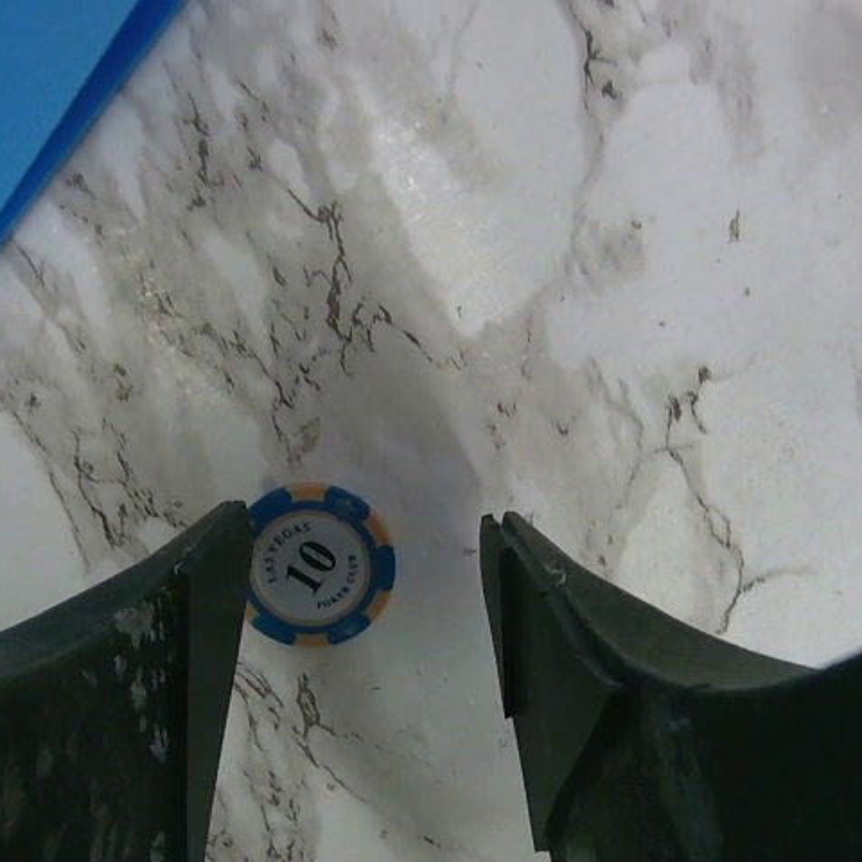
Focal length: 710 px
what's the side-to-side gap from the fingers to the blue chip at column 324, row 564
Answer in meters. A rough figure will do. 0.01 m to the left.
